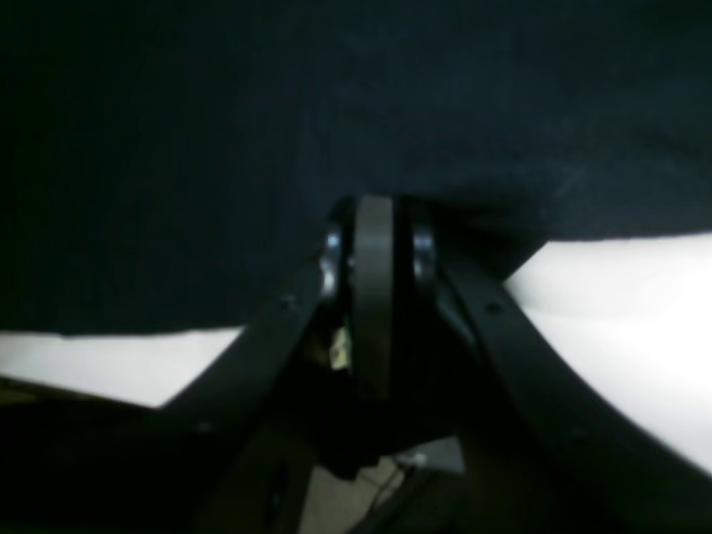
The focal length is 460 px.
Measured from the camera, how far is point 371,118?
7.43 inches

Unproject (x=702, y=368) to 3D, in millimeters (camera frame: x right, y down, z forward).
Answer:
(101, 30, 126)

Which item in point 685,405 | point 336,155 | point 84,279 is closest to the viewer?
point 685,405

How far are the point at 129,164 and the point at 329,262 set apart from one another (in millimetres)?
224

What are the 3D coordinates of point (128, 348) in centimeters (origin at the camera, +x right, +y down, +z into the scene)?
(-13.0, 4.7, 27.4)

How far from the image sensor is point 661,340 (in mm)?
132

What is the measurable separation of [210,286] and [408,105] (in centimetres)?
13.1

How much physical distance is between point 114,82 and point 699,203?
30.1 centimetres

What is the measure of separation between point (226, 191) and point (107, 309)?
0.378 feet

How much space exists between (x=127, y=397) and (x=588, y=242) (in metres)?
0.257

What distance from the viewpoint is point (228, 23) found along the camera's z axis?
0.767ft

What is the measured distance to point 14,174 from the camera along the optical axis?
34.4 centimetres

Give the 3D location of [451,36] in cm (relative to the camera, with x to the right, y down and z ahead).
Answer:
(3.6, -8.6, 17.2)

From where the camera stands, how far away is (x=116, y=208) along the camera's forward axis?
279mm

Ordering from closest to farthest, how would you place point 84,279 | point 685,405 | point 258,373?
point 258,373 → point 685,405 → point 84,279

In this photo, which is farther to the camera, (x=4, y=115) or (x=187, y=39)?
(x=4, y=115)

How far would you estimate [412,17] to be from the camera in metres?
0.180

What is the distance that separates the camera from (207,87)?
24.0 cm

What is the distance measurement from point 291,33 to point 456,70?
0.279 ft

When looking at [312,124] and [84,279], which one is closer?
[312,124]

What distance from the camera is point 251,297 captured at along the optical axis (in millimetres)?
221

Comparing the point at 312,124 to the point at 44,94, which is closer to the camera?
the point at 312,124

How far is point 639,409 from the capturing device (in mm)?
135
